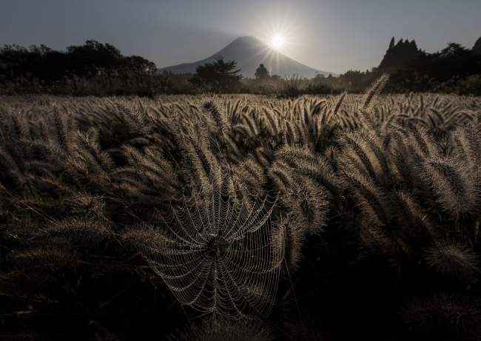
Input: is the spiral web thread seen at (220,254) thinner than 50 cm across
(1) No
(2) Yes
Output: (2) Yes
